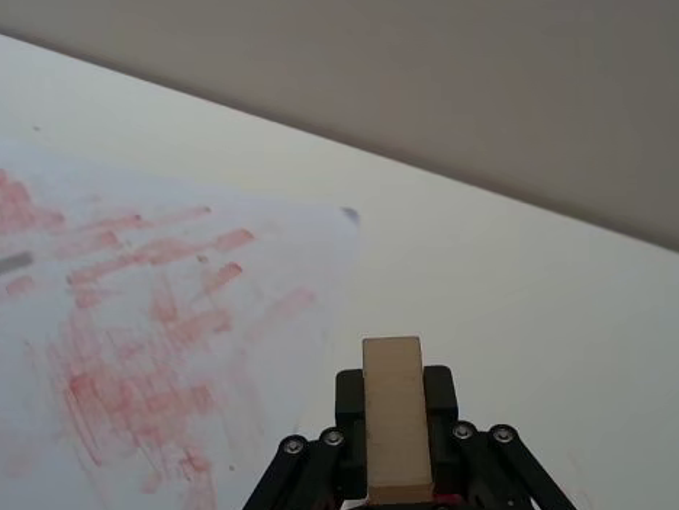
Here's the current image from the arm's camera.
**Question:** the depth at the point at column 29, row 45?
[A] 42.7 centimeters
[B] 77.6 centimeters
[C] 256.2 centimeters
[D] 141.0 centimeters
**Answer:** A

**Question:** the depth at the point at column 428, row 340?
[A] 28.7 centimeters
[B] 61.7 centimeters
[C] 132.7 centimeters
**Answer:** A

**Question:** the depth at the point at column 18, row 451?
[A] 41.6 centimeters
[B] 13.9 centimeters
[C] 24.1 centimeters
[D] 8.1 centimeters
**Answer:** C

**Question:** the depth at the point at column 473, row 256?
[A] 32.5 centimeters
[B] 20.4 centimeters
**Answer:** A

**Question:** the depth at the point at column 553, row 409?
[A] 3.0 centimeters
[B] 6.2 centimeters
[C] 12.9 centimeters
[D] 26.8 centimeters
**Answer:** D

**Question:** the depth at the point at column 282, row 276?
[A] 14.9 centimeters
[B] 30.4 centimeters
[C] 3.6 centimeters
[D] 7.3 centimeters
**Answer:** B

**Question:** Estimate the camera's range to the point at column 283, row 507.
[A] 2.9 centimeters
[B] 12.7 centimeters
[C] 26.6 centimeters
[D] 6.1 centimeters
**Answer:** B

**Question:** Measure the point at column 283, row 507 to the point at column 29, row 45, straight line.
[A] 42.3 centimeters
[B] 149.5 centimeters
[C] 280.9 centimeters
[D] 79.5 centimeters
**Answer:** A

